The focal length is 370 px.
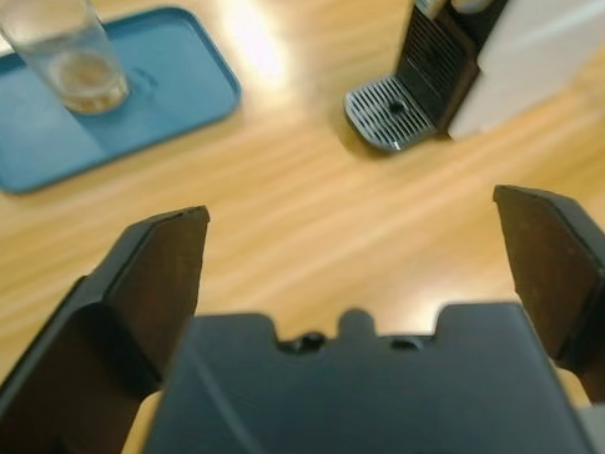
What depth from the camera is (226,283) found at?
32.8 cm

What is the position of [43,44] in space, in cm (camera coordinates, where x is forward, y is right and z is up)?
(31.8, -20.4, 14.5)

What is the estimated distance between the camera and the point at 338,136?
39.2 cm

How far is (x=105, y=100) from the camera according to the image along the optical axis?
0.384m

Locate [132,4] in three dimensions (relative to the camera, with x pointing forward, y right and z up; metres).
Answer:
(0.456, -0.194, 0.257)

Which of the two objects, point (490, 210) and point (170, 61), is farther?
point (170, 61)

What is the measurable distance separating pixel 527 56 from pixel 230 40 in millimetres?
315

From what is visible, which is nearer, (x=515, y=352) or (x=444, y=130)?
(x=515, y=352)

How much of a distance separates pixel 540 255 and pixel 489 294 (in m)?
0.264

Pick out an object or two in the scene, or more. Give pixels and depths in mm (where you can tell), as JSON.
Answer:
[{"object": "bare drip grille", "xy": [391, 114], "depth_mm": 377}, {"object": "blue tray", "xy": [176, 67], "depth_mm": 419}, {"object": "clear glass", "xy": [62, 48]}, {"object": "white coffee machine", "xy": [561, 0], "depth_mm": 252}]

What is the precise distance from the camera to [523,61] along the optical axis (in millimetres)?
304

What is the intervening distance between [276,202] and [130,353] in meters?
0.279

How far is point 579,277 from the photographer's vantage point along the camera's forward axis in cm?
7.5

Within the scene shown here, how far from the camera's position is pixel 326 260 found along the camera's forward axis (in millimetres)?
338

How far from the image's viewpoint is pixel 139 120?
392mm

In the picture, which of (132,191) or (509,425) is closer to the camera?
(509,425)

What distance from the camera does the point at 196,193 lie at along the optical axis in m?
0.362

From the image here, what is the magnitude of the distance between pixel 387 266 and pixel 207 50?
0.309 m
